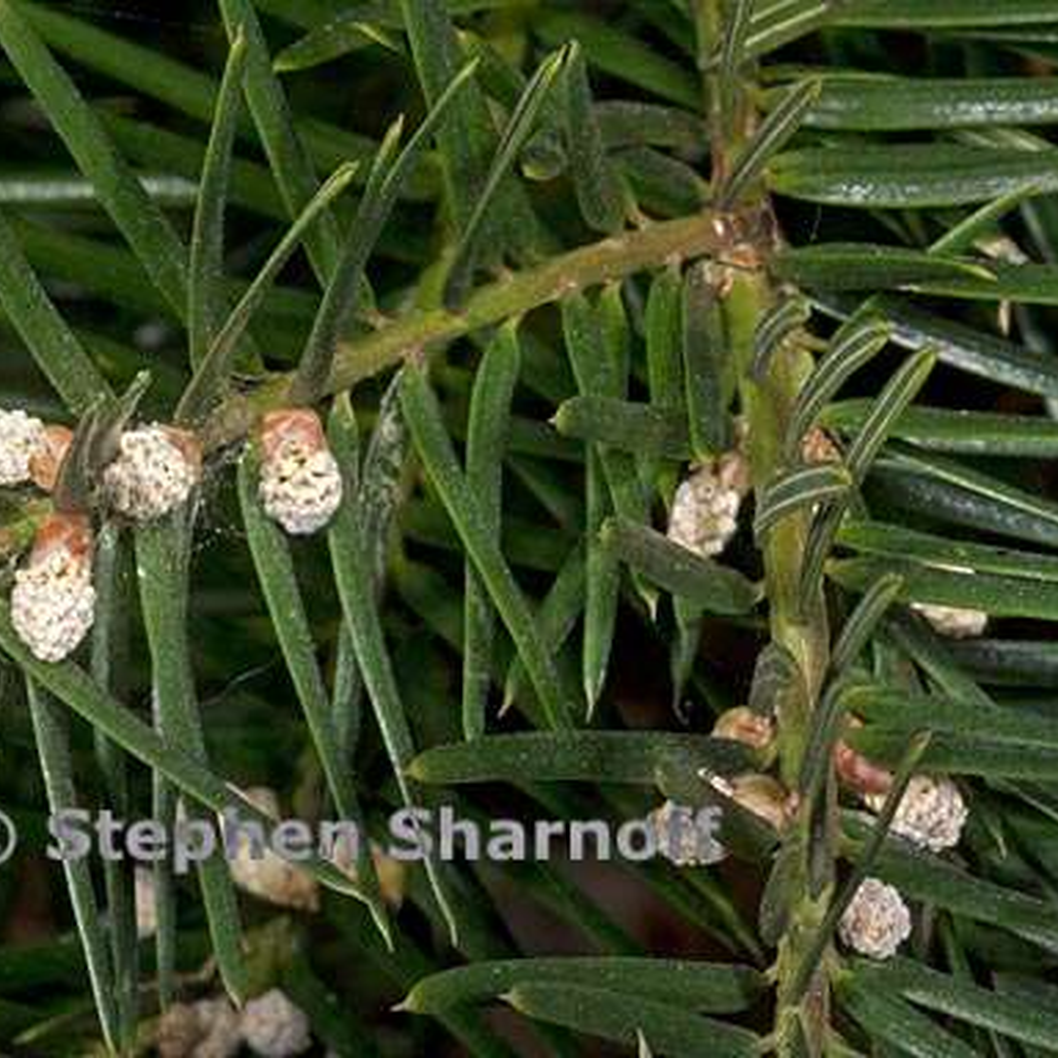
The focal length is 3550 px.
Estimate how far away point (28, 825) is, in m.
0.349
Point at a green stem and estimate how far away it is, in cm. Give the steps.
Position in the image: (486, 312)
Endpoints: (205, 428), (734, 219)
Span in the image = √((734 − 205)² + (428 − 219)²) = 569 px
True span ≈ 4.8 cm
Distance = focal length × true span / span in the image = 3550 × 4.8 / 569 = 29.9 cm
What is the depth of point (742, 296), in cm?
30.0
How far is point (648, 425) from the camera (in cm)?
28.4
